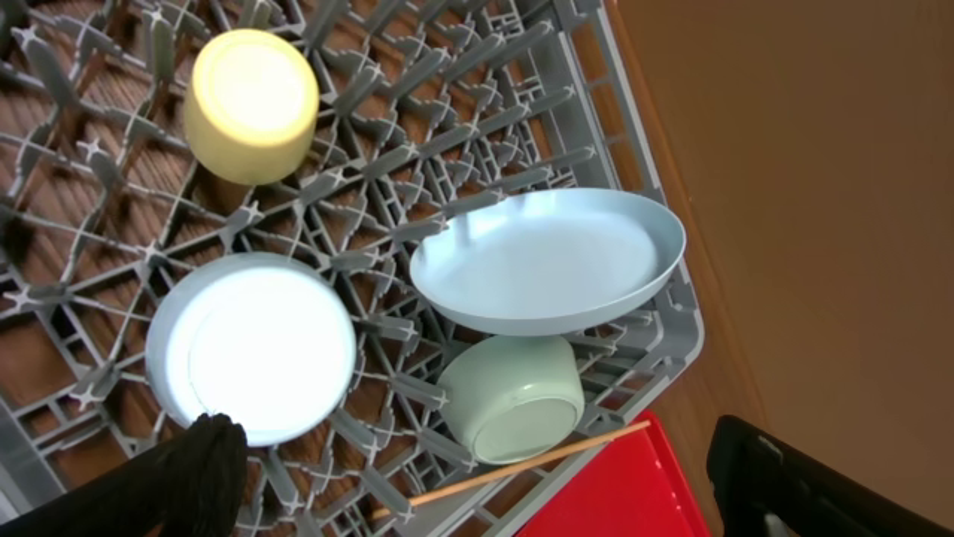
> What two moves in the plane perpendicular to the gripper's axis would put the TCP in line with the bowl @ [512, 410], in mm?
Right: 22 millimetres, down: 158 millimetres.
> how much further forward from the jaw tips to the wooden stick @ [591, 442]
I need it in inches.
Roughly 8.3 inches.
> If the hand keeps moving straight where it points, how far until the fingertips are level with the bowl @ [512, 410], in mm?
Roughly 182 millimetres.
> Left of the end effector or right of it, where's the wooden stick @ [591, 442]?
Right.
